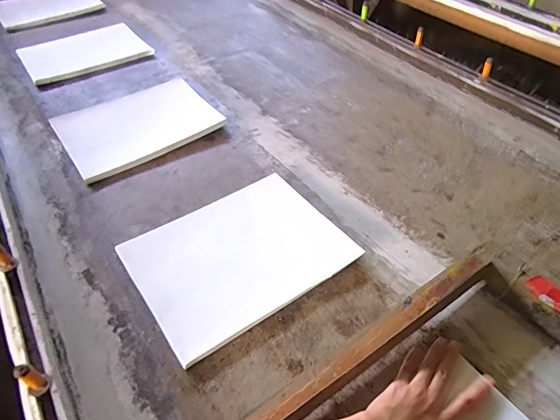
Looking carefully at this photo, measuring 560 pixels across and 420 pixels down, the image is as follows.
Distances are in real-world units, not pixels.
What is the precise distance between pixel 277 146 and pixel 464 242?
0.368 meters

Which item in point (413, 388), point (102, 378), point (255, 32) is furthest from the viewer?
point (255, 32)

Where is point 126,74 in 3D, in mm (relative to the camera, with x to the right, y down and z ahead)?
(-355, -317, 983)

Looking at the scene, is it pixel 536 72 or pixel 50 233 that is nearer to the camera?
pixel 50 233

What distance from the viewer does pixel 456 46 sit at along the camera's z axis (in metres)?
1.863

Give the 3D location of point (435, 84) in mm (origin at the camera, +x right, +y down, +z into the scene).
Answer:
(344, -275, 882)

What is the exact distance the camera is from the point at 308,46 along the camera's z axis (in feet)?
3.421

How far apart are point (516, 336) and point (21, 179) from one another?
2.588 ft

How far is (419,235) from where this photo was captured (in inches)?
23.31

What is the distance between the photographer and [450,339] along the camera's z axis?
47.5 centimetres

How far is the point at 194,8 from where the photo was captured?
1.240 metres

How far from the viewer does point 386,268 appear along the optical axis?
55.9 cm

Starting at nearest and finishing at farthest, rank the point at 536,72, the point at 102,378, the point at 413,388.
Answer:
the point at 413,388 < the point at 102,378 < the point at 536,72

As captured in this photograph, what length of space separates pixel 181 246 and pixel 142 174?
0.689 ft

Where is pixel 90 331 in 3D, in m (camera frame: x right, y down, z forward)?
(-0.236, 0.152, 0.530)

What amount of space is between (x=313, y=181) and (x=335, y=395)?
354 millimetres

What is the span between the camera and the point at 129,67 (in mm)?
1007

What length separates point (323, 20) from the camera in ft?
3.695

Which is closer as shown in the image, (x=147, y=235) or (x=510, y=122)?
(x=147, y=235)

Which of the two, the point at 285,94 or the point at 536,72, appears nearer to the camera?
the point at 285,94

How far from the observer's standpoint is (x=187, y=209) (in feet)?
2.170

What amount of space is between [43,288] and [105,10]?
98.8 centimetres

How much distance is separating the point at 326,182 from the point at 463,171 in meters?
0.234
